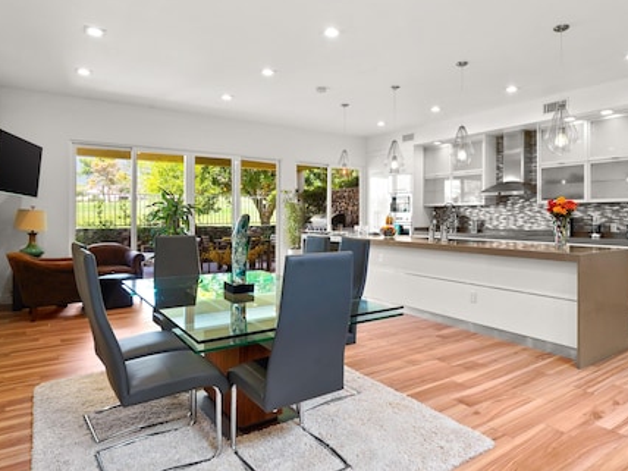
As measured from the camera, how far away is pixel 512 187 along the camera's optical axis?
6.37 m

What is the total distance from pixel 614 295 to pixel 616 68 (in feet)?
8.80

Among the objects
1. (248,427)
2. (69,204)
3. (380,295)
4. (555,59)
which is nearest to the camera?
(248,427)

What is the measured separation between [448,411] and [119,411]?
1.93 m

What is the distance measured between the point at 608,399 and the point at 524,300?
1.16m

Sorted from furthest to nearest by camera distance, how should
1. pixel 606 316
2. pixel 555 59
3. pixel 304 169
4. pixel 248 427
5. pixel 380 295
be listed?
pixel 304 169, pixel 380 295, pixel 555 59, pixel 606 316, pixel 248 427

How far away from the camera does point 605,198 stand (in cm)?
543

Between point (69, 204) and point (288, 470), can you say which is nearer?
point (288, 470)

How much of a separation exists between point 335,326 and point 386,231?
374 cm

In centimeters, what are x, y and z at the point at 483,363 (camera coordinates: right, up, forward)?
(134, -100, 348)

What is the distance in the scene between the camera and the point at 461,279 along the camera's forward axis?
14.4 feet

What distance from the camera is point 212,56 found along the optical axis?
4802 mm

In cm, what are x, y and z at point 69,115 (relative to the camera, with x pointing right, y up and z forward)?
(-331, 166, 663)

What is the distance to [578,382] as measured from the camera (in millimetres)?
3035

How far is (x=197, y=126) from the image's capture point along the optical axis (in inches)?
295

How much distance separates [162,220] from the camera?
285 inches

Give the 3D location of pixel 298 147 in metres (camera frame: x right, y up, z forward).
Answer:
(-0.25, 1.63, 8.42)

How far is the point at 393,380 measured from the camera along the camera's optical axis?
3.19 metres

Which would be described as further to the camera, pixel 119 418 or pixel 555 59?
pixel 555 59

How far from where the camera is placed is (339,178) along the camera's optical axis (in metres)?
9.05

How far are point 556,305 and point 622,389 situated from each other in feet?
2.60

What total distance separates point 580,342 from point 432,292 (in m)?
1.67

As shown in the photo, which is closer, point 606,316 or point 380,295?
point 606,316
